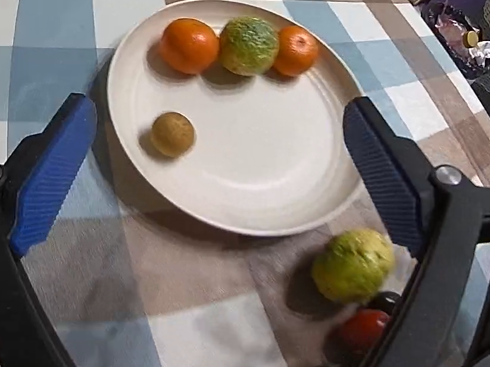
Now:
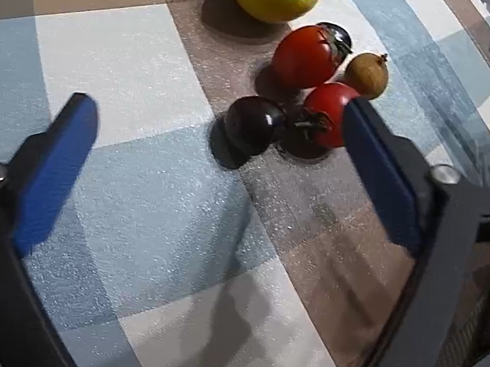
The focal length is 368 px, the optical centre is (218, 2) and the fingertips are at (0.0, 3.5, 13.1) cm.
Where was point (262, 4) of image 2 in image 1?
[337, 296]
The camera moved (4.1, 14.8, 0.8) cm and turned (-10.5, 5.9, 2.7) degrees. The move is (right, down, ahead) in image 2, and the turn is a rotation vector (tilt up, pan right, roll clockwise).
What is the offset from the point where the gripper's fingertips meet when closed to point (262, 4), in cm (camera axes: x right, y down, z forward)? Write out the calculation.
In image 1: (337, 296)
Lens distortion: too large to triangulate
Depth by eye ≈ 19.3 cm
Right of the camera = (x − centre x) × depth / focal length = (262 − 218) × 19.3 / 368 = 2.3 cm
Down from the camera = (y − centre y) × depth / focal length = (4 − 2) × 19.3 / 368 = 0.1 cm
From the fingertips = (right, down, depth) − fingertips = (2.3, 0.1, 19.3) − (0.0, 3.5, 13.1) = (2.3, -3.4, 6.2) cm
Would closing now pinch that exact spot? no
